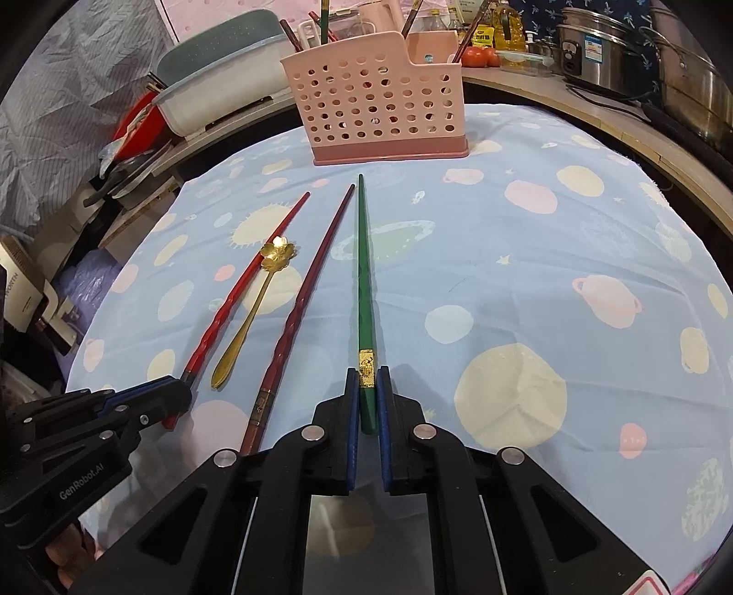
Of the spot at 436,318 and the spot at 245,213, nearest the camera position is the spot at 436,318.
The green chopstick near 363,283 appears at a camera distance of 166 millimeters.
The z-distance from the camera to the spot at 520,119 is 326 millimeters.
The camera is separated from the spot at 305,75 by 220 millimeters.
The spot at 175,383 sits 129 millimeters from the camera.
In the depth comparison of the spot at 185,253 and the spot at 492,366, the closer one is the spot at 492,366.
